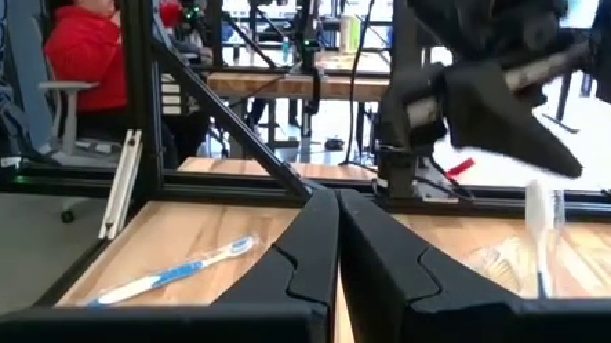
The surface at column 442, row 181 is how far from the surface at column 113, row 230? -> Around 450 millimetres.
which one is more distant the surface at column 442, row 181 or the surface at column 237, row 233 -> The surface at column 442, row 181.
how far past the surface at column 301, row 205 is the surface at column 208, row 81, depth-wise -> Around 936 millimetres.
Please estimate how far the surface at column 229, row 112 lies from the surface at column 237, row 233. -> Around 162 millimetres.
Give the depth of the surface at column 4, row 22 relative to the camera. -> Around 601 millimetres.
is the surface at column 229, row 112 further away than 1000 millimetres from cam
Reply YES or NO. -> NO.
